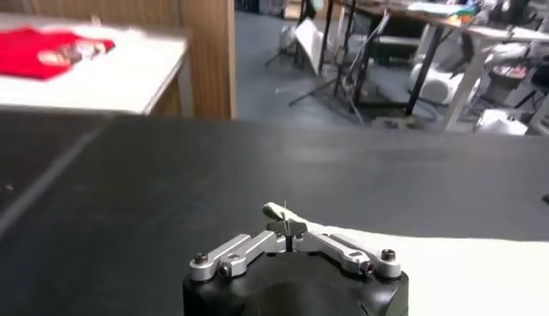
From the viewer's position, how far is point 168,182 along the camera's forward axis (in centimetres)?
29.7

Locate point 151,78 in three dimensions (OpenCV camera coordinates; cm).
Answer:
(-24.1, -15.6, 54.6)

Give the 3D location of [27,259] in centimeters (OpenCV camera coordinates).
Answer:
(-19.1, 7.7, 21.5)

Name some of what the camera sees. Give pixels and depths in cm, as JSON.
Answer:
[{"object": "shirt", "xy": [463, 276], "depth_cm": 23.1}]

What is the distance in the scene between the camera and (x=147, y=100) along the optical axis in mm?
474

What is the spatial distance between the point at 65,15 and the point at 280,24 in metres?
4.325

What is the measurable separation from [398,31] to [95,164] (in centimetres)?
391.1

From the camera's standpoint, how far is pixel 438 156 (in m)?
0.379

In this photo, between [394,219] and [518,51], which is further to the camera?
[518,51]

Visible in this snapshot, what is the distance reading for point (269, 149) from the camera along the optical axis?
35.9 centimetres

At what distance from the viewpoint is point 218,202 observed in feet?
0.919

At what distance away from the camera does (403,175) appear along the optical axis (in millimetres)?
340

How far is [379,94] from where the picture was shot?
8.826 feet

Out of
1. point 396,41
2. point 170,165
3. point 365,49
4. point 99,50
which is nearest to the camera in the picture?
point 170,165

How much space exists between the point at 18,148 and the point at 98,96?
158 millimetres

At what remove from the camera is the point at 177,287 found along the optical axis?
208 mm

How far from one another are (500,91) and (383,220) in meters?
3.197
